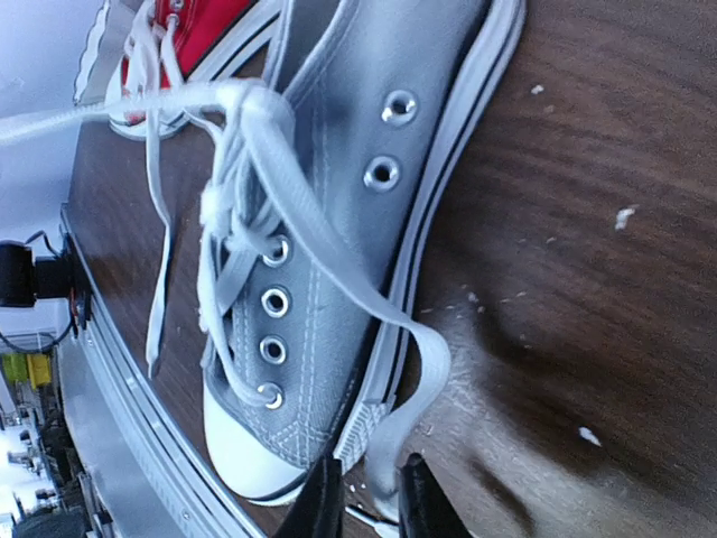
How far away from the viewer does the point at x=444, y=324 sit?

about 129 mm

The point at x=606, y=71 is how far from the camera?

about 92 mm

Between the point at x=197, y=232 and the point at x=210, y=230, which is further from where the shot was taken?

the point at x=197, y=232

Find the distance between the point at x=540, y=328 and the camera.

about 109 mm

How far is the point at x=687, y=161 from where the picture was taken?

about 80 mm

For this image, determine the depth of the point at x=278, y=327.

about 108 mm

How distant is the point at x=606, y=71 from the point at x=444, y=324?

about 102 mm

